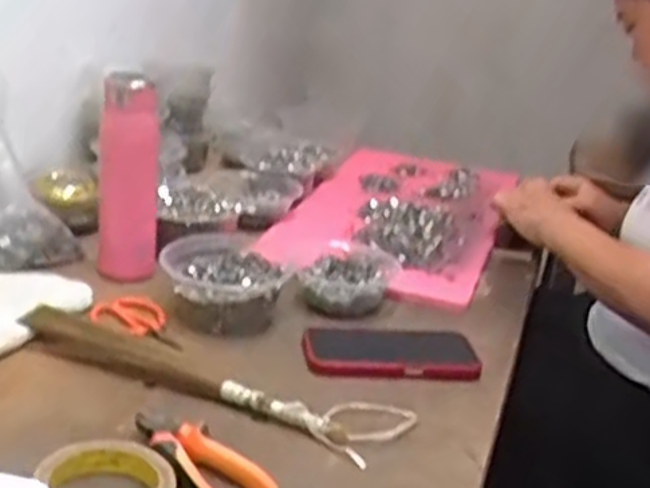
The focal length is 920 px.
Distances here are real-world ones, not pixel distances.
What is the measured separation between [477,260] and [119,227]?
439 mm

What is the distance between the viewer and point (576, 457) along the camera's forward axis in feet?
4.060

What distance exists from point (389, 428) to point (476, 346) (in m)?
0.207

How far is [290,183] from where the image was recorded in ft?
4.199

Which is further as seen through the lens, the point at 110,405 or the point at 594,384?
the point at 594,384

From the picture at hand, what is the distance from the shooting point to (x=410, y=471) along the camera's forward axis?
28.89 inches

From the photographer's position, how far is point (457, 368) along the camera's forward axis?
89.0 centimetres

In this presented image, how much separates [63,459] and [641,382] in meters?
0.776

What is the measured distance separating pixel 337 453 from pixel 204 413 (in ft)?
0.376

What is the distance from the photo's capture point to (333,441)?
747 mm

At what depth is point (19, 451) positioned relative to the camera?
2.309ft

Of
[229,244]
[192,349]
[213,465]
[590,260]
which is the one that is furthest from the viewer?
[590,260]

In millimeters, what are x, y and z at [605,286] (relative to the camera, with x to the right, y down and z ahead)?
(335, 51, 1112)

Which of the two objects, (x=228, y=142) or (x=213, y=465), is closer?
(x=213, y=465)

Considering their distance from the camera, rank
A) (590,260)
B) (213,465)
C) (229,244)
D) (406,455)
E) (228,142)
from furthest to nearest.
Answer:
(228,142) > (590,260) > (229,244) > (406,455) > (213,465)

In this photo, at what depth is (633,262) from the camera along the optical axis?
3.759 ft

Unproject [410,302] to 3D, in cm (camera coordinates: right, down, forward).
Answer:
(9.7, 6.6, 104.3)

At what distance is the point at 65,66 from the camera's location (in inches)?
47.78

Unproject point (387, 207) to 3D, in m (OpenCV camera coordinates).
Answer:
(0.087, -0.051, 1.272)

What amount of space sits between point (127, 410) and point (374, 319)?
12.42 inches

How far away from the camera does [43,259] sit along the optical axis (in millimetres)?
993

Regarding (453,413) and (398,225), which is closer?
(453,413)

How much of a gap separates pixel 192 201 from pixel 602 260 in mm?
510
